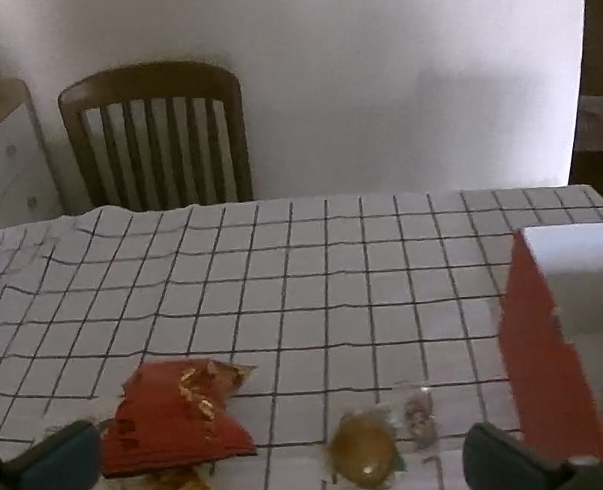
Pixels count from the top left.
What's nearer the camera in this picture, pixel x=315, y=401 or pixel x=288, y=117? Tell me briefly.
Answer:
That's pixel x=315, y=401.
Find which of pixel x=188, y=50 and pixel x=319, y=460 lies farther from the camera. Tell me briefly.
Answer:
The more distant is pixel x=188, y=50.
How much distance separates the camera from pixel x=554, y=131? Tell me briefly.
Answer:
Depth: 124.4 cm.
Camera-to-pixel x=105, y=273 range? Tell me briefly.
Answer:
Around 55.9 cm.
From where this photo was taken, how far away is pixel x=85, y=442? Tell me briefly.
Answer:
About 10.7 cm.
